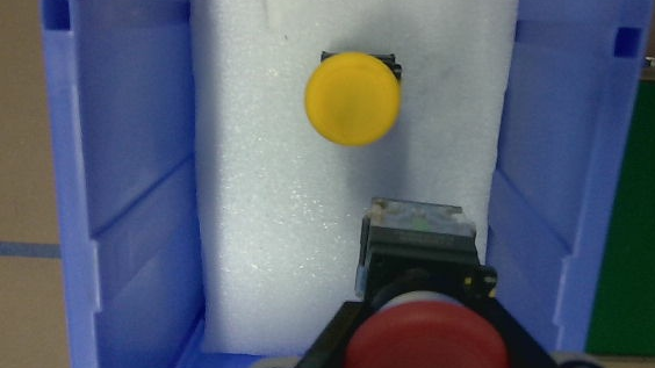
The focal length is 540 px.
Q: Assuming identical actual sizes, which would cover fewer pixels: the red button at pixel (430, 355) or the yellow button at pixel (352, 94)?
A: the yellow button
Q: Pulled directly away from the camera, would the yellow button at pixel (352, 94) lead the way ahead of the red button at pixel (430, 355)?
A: yes
